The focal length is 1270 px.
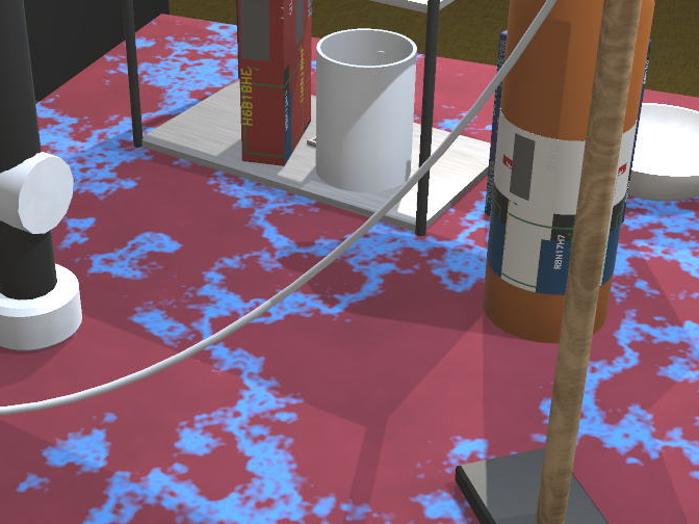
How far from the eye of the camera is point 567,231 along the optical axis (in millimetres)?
828

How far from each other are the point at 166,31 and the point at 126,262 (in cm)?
46.4

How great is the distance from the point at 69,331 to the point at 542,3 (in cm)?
38.1

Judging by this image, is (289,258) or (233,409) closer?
(233,409)

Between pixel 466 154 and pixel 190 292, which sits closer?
pixel 190 292

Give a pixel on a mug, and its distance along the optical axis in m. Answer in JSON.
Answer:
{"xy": [364, 109], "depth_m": 1.001}

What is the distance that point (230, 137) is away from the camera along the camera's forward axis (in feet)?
3.678

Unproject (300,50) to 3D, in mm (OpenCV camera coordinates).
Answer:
(-42, -180, 1074)

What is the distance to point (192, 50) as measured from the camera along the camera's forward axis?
51.35 inches

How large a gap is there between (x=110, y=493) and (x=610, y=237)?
0.364 m

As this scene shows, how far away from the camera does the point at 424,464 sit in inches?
30.19

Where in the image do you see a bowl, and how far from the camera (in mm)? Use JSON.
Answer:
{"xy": [681, 153], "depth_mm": 1101}

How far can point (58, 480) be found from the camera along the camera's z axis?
74.7cm

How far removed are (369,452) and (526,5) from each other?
0.945 ft

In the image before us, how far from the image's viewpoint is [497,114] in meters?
0.975

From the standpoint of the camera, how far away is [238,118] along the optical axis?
1.156m

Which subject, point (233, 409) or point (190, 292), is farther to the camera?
point (190, 292)

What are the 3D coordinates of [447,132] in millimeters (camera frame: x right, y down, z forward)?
(88, -116, 1137)

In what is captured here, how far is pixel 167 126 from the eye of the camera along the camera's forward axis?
1.139 m
